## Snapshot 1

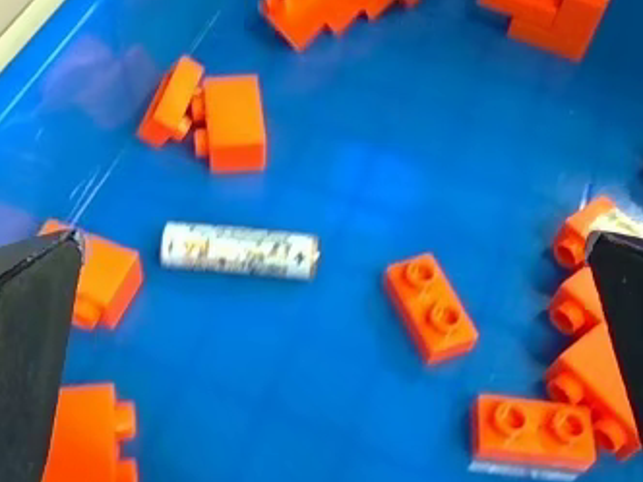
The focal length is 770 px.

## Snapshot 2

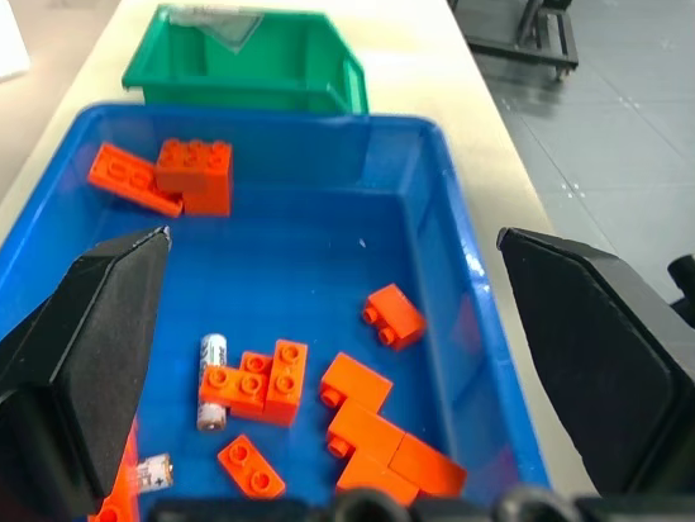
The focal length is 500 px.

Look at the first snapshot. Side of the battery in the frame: left.
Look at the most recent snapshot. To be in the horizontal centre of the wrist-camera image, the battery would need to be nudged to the right.
